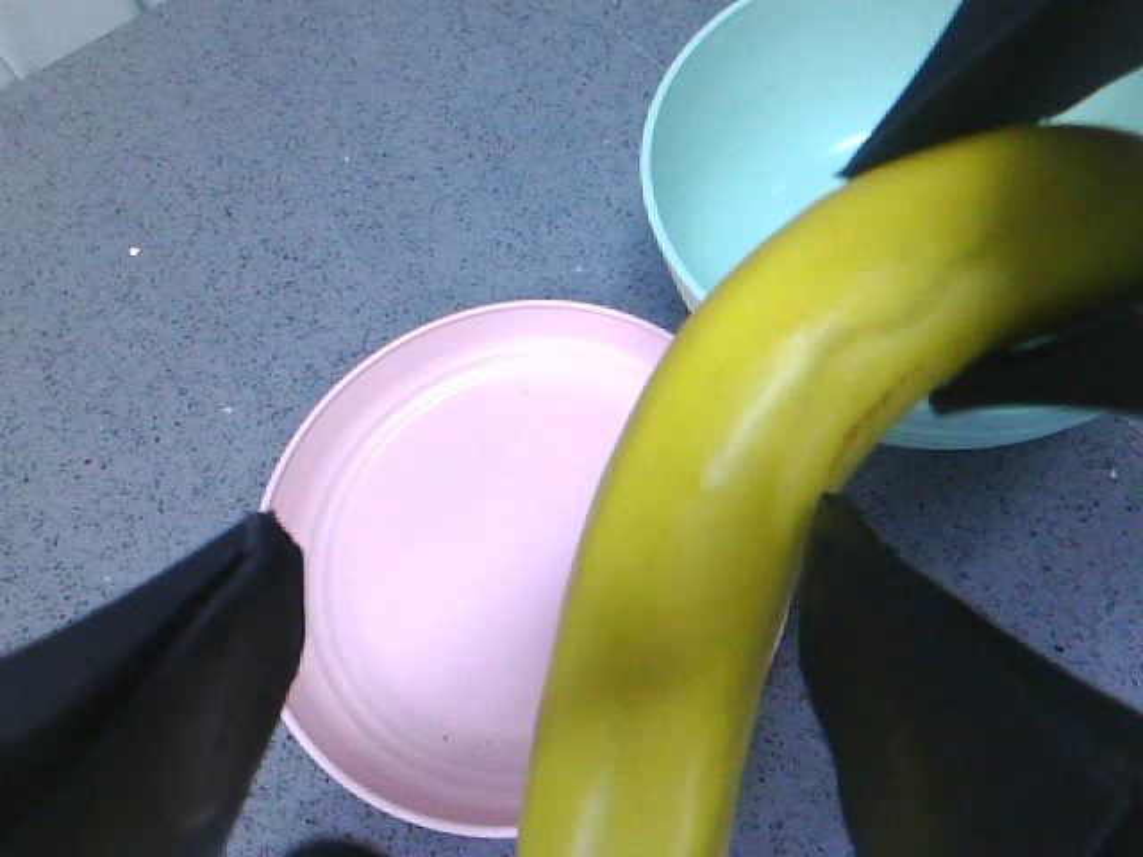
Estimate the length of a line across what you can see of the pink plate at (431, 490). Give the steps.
Actual size ≈ 18.7 cm
Edges: (350, 789), (502, 304)
Apparent size = sqrt((502 - 350)^2 + (789 - 304)^2) = 508 px
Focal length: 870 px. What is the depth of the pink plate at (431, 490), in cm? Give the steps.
Depth = focal length * actual size / apparent size = 870 * 18.7 / 508 = 32.0 cm
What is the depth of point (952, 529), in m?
0.321
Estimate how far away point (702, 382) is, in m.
0.131
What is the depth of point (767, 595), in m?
0.130
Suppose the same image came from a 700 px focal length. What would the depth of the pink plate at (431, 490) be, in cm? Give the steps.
Depth = focal length * actual size / apparent size = 700 * 18.7 / 508 = 25.8 cm
